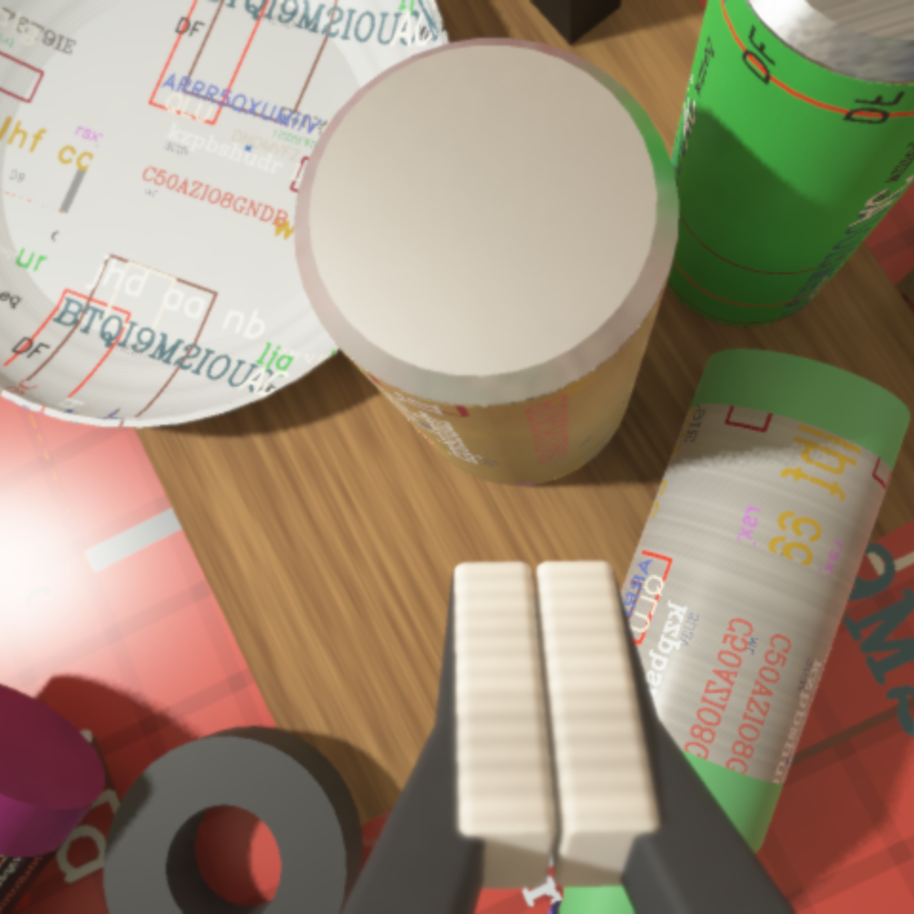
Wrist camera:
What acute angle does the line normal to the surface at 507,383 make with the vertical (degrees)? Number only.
45
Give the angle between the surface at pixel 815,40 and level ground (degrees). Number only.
45
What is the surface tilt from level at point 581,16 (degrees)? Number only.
90
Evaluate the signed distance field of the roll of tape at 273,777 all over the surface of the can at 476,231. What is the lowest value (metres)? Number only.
0.09
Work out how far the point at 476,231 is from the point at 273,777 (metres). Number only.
0.16
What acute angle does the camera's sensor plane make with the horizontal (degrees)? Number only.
11
